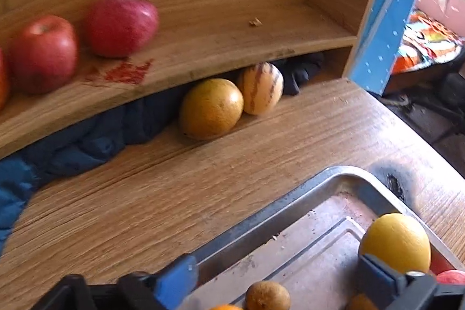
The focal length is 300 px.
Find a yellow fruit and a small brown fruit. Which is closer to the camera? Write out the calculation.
Yellow fruit: pixel (212, 108), depth ≈ 25.2 cm
Small brown fruit: pixel (266, 298), depth ≈ 18.3 cm
Compare the depths: 18.3 < 25.2
Answer: small brown fruit
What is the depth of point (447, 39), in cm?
168.1
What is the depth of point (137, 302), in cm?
7.6
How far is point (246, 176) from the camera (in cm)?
26.9
